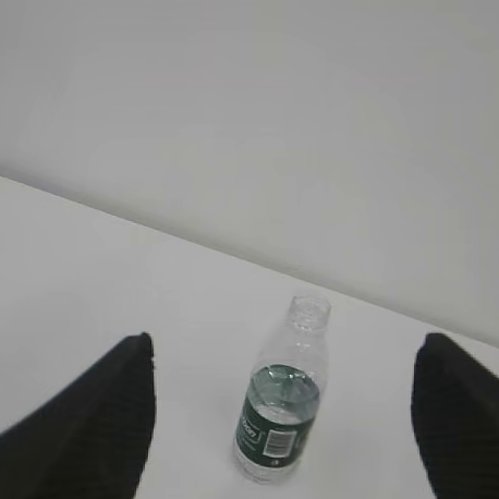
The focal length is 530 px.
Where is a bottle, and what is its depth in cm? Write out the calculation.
Pixel: (290, 370)
Opposite edges: (250, 376), (319, 399)
Size in the image = √((319 - 250)² + (399 - 376)²) = 73 px
True size ≈ 5.5 cm
Distance from the camera = focal length × true size / size in the image = 530 × 5.5 / 73 = 39.9 cm
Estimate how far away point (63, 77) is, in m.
0.684
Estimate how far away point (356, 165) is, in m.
0.622
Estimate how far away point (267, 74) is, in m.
0.601
